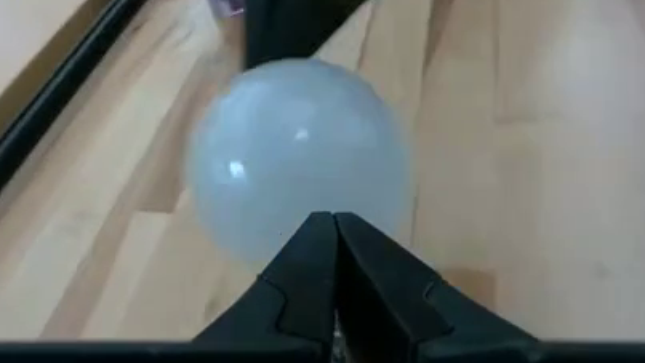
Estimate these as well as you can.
Who is nearer to the camera, the surface at (407, 235) or the surface at (156, 21)? -> the surface at (407, 235)
The surface at (176, 0) is less than 8 inches from camera, true? -> no
Compare the depth of the surface at (418, 240) and the surface at (612, 56). Which is farther? -> the surface at (612, 56)
Quick one: depth of the surface at (12, 306)? -> about 11.5 inches
How far away from the viewer does the surface at (60, 290) sit? -> about 11.6 inches
How distant is the surface at (156, 21) from the surface at (176, 0)? -> about 1.4 inches
I'd like to know the distance between the surface at (60, 290) and the surface at (418, 240). -> about 8.0 inches
